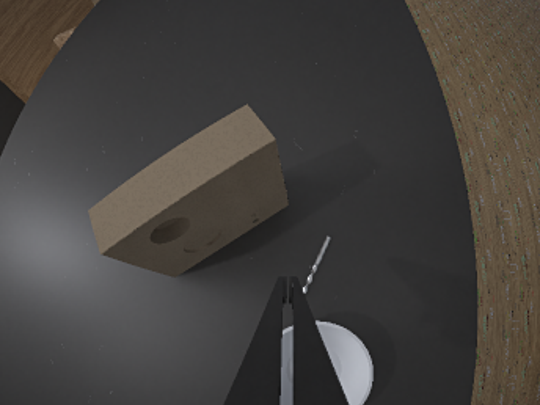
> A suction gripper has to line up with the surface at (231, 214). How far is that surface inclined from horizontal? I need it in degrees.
90
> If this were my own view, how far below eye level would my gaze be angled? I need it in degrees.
67
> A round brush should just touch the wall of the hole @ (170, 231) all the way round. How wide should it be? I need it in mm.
35
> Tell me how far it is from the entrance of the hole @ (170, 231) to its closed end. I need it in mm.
14
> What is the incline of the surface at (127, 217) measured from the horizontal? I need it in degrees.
0
